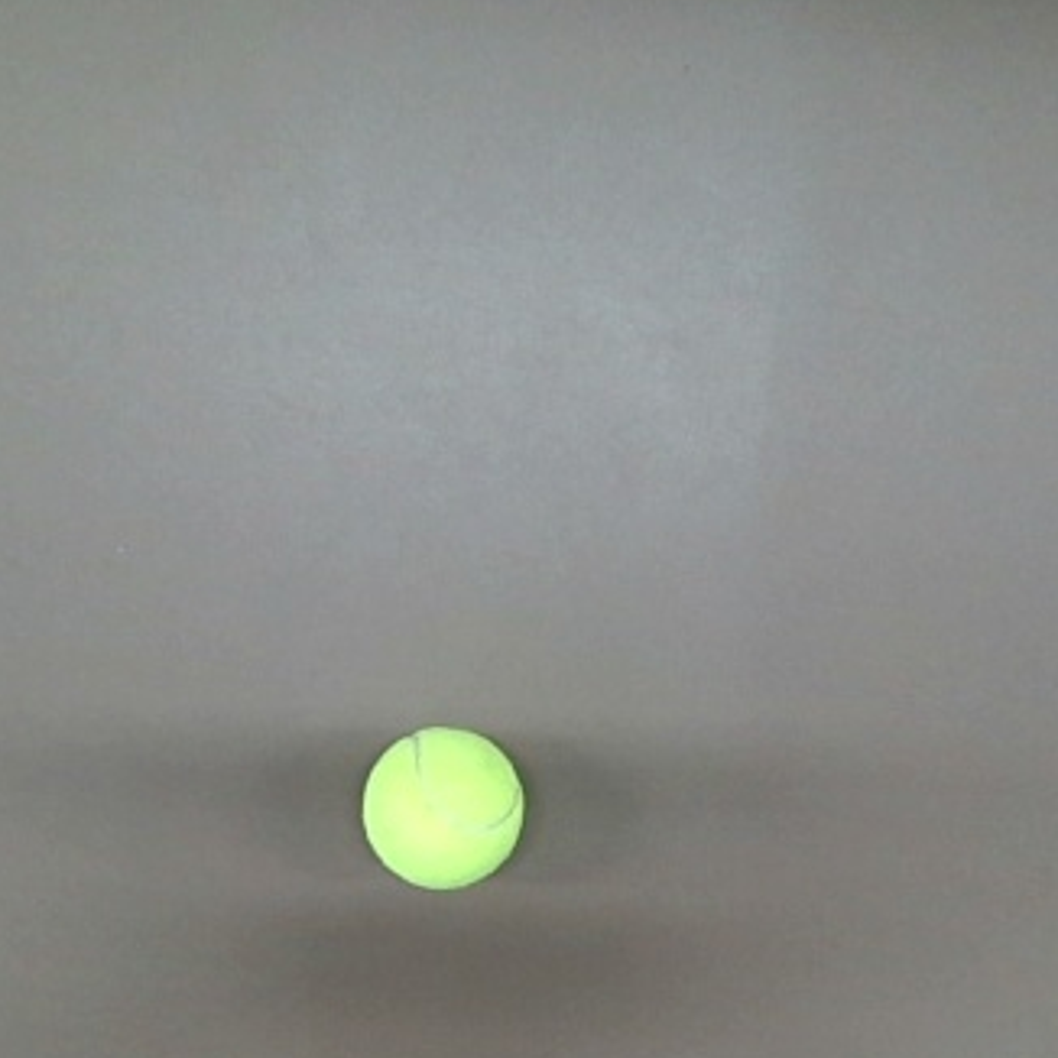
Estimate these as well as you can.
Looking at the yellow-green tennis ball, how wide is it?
0.060 metres or so.

